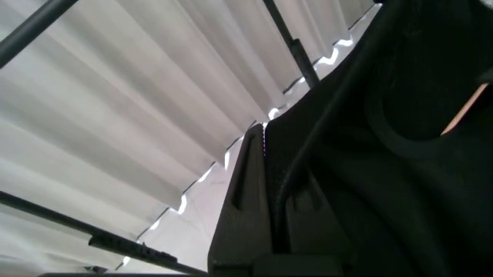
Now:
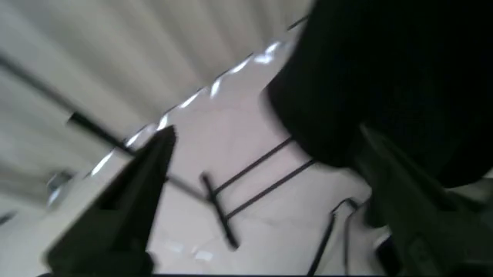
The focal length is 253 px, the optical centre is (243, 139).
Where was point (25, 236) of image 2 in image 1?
out of view
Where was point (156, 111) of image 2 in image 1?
[175, 193]
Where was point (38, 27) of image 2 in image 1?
[64, 145]
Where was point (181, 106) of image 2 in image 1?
[199, 181]
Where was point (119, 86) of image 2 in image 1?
[138, 178]
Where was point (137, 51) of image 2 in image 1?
[150, 143]
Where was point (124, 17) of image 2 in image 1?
[135, 118]
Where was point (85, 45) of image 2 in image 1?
[105, 149]
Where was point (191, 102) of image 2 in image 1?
[208, 175]
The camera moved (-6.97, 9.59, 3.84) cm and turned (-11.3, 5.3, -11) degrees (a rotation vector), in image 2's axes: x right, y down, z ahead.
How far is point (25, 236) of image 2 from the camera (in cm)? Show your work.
Match in image 1: out of view, so can't triangulate
Estimated depth ≈ 149.7 cm
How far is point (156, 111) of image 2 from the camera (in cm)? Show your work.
Match in image 1: (175, 193)
Lens distortion: small
Corrected for the turn = (175, 193) rotated by (11.3, -5.3, 11) degrees = (146, 127)
Shift in y = 127 - 111 = 16 px
Pixels from centre = 127 - 139 = -12 px
Depth = (focal length * move down - pixels from centre * move ahead) / shift = (253 * 9.59 - (-12) * 3.84) / 16 = (2426.27 - (-46.08)) / 16 = 2472.35 / 16 = 154.5 cm
